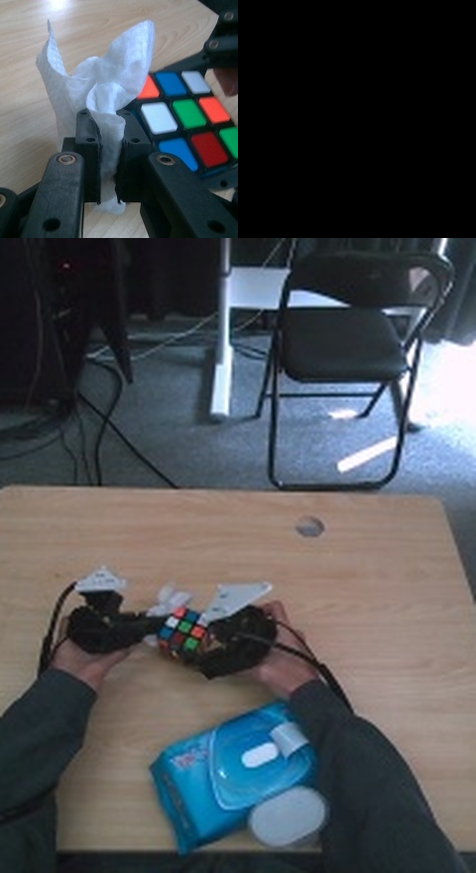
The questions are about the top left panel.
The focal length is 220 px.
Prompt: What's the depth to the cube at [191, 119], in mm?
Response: 109 mm

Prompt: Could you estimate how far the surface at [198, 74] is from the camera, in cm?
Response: 13.4 cm

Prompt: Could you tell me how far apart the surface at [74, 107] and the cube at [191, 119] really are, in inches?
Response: 2.2 in

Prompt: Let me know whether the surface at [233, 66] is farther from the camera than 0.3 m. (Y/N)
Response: N

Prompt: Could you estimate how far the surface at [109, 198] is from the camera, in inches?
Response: 3.5 in

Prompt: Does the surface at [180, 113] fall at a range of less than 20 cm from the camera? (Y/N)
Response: Y

